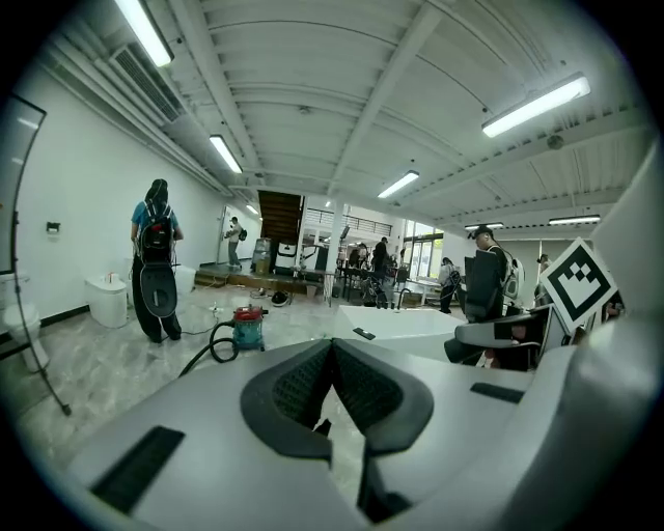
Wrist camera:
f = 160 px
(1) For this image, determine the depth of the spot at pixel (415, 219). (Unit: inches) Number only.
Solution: 166.3
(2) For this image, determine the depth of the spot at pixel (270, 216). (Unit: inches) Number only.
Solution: 172.9
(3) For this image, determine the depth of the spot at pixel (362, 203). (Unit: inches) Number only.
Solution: 156.2
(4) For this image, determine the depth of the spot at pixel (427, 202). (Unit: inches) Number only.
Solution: 139.7
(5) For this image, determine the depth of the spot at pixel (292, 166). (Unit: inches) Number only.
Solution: 111.0
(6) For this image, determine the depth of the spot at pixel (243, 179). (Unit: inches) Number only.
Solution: 125.8
